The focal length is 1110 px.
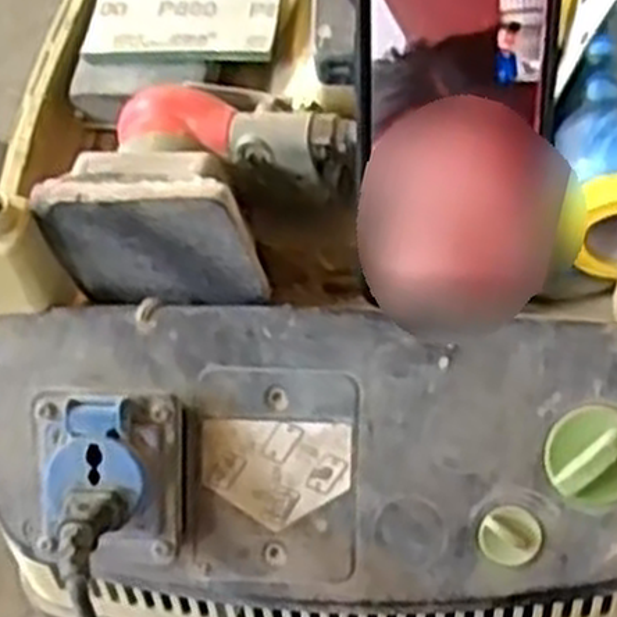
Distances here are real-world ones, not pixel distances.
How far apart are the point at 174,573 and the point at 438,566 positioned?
11.9cm

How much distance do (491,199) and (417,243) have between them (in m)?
0.038

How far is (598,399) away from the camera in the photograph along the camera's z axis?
0.476 m

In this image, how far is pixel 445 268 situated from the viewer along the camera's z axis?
481mm

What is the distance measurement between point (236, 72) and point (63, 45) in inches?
3.66

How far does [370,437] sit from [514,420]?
63 millimetres

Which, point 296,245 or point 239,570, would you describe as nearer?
point 239,570

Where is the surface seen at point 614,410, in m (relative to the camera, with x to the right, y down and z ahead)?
(0.132, 0.044, 0.474)

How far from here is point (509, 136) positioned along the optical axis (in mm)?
479

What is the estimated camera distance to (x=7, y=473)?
1.686 feet

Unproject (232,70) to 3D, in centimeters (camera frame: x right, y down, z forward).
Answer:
(-4.0, -12.7, 60.8)

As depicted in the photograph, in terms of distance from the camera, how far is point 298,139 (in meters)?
0.496

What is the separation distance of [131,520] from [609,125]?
10.73 inches

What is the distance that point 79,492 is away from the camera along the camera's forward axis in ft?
1.509

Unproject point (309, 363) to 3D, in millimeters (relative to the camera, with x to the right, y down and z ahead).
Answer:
(0, 25, 492)

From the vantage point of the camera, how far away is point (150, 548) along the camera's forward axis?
478 mm

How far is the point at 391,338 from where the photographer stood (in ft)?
1.599

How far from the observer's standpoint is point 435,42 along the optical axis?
18.00 inches

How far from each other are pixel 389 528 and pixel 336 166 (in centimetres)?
16.7
